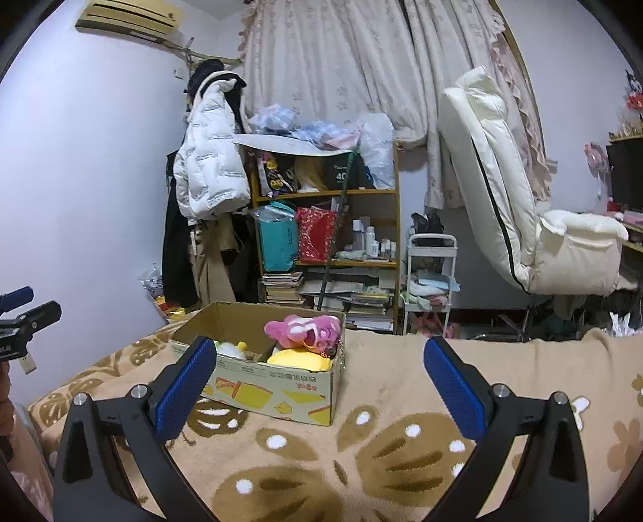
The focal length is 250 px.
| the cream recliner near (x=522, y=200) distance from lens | 50.2 cm |
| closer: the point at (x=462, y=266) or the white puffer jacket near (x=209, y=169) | the white puffer jacket near (x=209, y=169) |
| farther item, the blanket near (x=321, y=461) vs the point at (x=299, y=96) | the point at (x=299, y=96) |
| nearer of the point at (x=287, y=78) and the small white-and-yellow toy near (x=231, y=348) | the small white-and-yellow toy near (x=231, y=348) |
